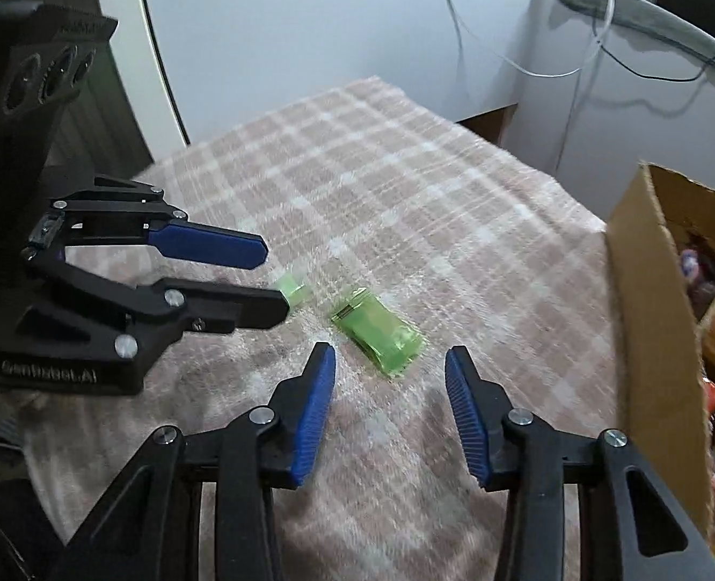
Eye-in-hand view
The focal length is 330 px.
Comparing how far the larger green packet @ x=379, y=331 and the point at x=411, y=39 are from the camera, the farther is the point at x=411, y=39.
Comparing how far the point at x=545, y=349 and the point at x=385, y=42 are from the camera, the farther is the point at x=385, y=42.
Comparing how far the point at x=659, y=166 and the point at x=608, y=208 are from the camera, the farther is the point at x=608, y=208.
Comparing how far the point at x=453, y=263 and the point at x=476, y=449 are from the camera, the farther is the point at x=453, y=263.
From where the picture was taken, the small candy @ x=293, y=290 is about 16.9 cm away.
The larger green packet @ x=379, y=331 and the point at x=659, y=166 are 20.7 cm apart.
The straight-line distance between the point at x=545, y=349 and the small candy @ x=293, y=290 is 13.3 cm.
